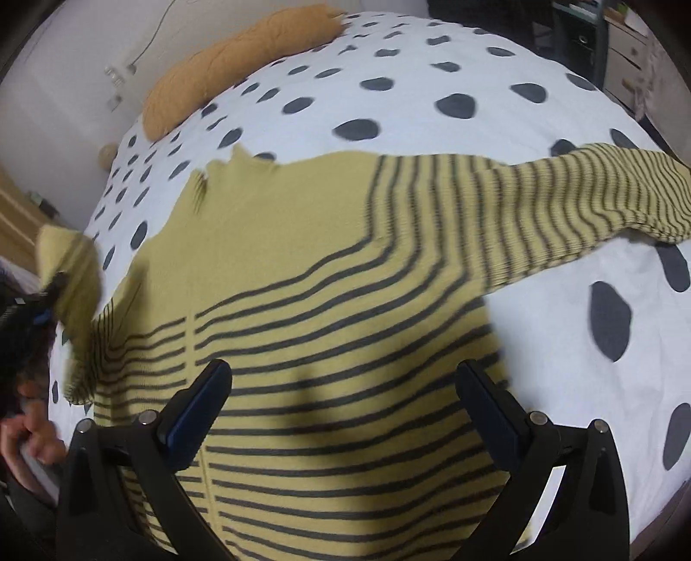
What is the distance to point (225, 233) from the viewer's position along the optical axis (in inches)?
10.51

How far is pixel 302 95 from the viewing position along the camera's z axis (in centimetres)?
42.6

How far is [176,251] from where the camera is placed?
11.45 inches

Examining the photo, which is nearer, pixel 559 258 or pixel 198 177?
pixel 559 258

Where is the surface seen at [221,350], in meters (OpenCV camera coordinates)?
(-0.104, 0.056, 0.208)

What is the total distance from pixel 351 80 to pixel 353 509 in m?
0.61

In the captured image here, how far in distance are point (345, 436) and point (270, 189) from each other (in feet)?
0.80

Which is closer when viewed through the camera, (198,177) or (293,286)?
(293,286)

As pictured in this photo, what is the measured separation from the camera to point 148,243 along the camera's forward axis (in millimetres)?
330

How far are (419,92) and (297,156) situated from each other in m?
0.21

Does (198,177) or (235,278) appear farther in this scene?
(198,177)

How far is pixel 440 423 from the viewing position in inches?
5.40

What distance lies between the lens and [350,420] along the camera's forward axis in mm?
158

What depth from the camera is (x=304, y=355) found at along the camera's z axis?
0.611 feet

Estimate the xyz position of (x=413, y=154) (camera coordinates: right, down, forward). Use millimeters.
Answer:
(77, -141, 255)

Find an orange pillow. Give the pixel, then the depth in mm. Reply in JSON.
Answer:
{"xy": [225, 69], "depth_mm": 605}

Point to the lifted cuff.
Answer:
(69, 268)

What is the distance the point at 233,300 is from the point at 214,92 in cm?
86.8

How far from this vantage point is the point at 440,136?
0.850 feet
